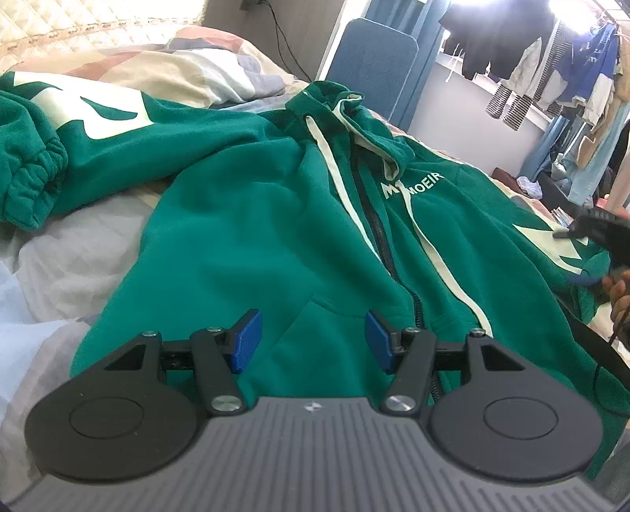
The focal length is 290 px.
How far off is the large green zip hoodie at <275, 220> from whoever took this picture (inches)?
11.6in

Quick one: the patchwork duvet at <205, 71> nearer the lens than the spot at <256, 384>? (Y/N)
N

Depth check: is the spot at <211, 23> in front of the spot at <214, 403> from the camera's point of view? (Y/N)
N

